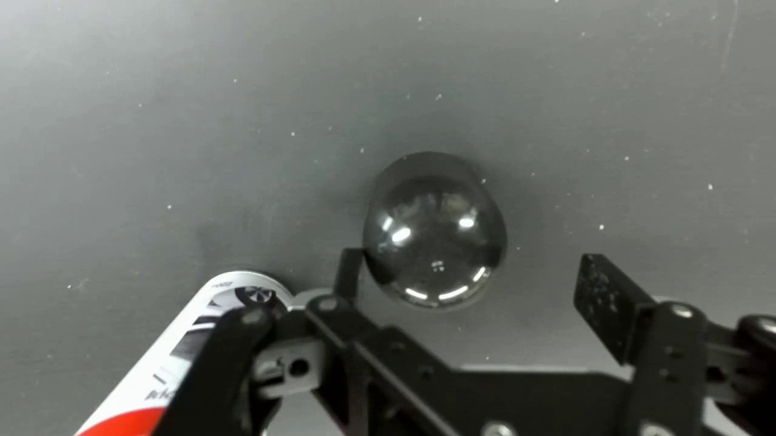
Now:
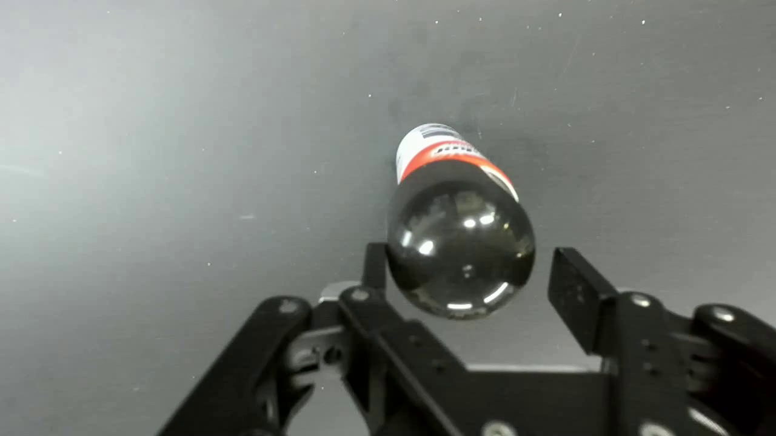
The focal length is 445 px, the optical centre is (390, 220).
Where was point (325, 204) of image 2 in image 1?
[81, 332]
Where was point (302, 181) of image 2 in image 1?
[47, 293]
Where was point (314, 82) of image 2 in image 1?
[81, 163]
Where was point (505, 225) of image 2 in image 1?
moved
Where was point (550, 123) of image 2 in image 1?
[434, 317]
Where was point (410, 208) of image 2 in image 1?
moved
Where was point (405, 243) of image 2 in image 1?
moved
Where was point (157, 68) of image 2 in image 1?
out of view
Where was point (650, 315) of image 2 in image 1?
on the gripper
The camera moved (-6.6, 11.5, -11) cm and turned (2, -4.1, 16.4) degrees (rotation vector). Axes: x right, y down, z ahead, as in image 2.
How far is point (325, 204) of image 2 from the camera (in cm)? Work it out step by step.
In image 1: (81, 332)
Lens distortion: small
Without the rotation = (81, 332) rotated by (-2, 4.1, -16.4) degrees = (166, 419)
Parallax in y = 419 - 204 = 215 px
Pixels from centre = 419 - 220 = 199 px
Depth = (focal length * move down - pixels from centre * move ahead) / parallax = (445 * 11.5 - 199 * (-11)) / 215 = (5117.5 - (-2189)) / 215 = 7306.5 / 215 = 34.0 cm
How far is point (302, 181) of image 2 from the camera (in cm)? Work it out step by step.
In image 1: (47, 293)
Lens distortion: small
Without the rotation = (47, 293) rotated by (-2, 4.1, -16.4) degrees = (126, 391)
Parallax in y = 391 - 181 = 210 px
Pixels from centre = 391 - 220 = 171 px
Depth = (focal length * move down - pixels from centre * move ahead) / parallax = (445 * 11.5 - 171 * (-11)) / 210 = (5117.5 - (-1881)) / 210 = 6998.5 / 210 = 33.3 cm
